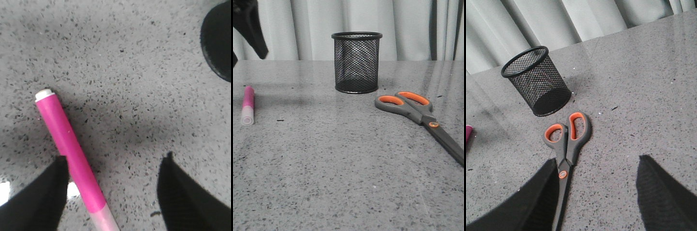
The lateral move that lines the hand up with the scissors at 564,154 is 0.045 m to the left.
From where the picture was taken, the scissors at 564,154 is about 0.326 m away.
